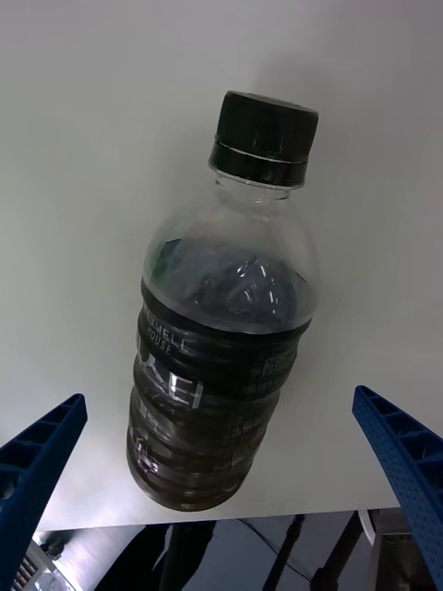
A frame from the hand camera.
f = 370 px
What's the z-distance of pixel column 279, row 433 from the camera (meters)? roughly 0.218 meters
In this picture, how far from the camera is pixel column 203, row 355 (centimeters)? roughly 12.4 centimeters
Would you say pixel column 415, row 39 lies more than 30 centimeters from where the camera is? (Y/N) N
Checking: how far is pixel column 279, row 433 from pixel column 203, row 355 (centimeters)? roughly 12.0 centimeters
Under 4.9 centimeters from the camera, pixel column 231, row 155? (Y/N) N
